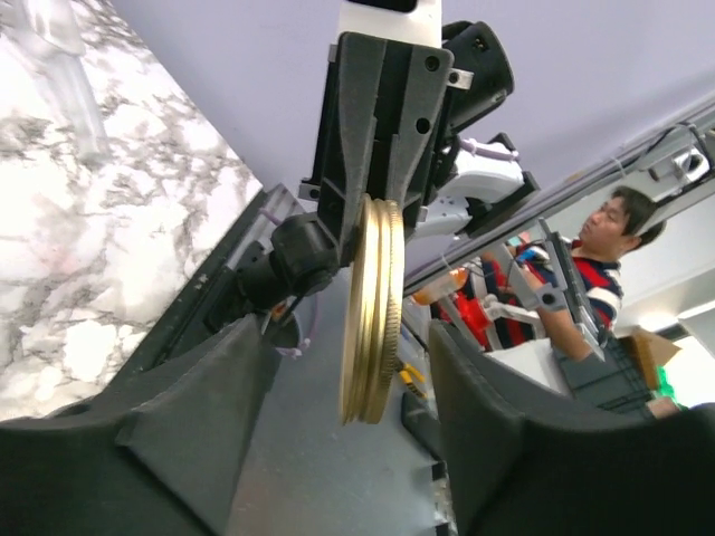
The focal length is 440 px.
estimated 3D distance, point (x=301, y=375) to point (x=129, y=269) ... 25 cm
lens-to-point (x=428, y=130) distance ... 22 cm
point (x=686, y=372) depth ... 233 cm
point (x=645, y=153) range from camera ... 69 cm
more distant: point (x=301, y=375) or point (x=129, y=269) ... point (x=301, y=375)
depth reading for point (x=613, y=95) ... 68 cm
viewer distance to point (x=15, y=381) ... 30 cm
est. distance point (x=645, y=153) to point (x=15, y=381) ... 83 cm
